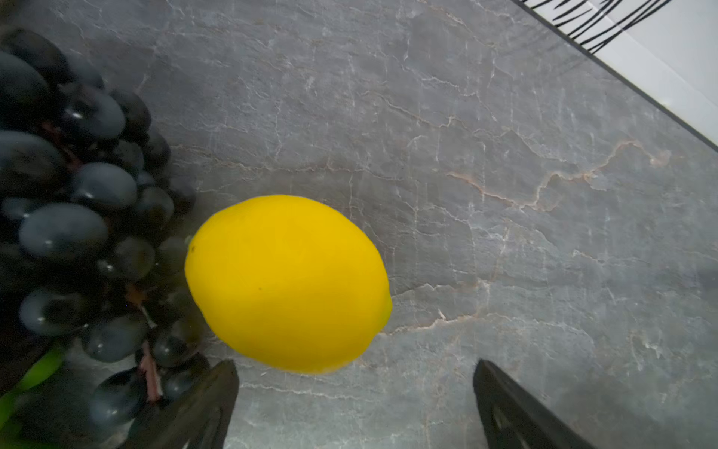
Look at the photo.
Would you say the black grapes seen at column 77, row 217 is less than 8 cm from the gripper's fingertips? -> no
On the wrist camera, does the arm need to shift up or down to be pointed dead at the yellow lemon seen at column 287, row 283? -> up
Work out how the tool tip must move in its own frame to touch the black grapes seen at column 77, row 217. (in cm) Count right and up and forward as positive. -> [-8.6, 5.6, 1.1]
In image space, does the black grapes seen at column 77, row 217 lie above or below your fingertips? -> above
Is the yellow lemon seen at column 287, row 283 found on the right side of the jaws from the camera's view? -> no
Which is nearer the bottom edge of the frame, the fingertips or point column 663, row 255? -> the fingertips
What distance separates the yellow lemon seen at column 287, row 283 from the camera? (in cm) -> 9.0
